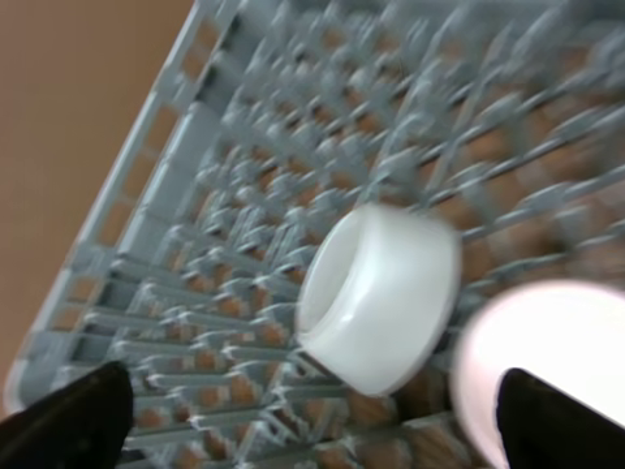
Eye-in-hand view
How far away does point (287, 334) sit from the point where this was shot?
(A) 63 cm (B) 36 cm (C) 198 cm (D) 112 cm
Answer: B
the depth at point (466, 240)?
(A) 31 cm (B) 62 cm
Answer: A
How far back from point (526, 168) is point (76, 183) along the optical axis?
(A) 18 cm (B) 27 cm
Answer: A
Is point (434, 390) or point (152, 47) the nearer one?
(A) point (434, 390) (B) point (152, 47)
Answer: A
